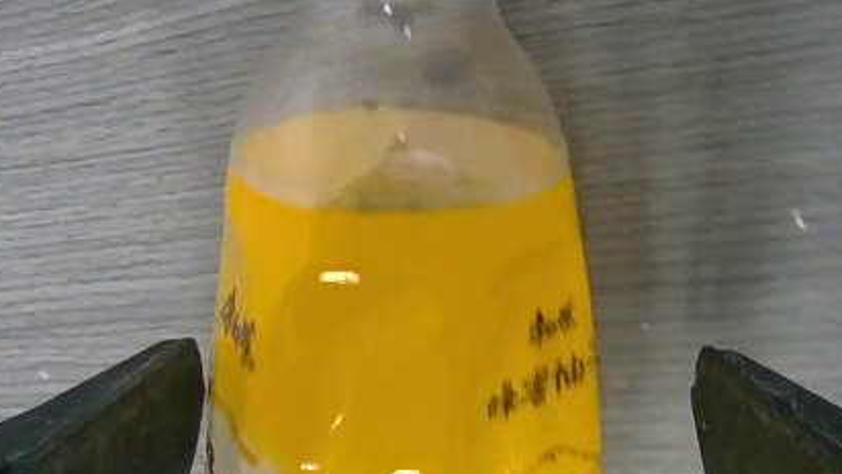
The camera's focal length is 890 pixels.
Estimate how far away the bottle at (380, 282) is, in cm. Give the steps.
Physical span ≈ 5.4 cm
Edges: (221, 282), (587, 282)
Apparent span = 587 - 221 = 366 px
Depth = focal length × physical span / apparent span = 890 × 5.4 / 366 = 13.1 cm
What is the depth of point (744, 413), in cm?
12.3
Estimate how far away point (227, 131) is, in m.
0.164
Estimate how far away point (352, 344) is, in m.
0.115
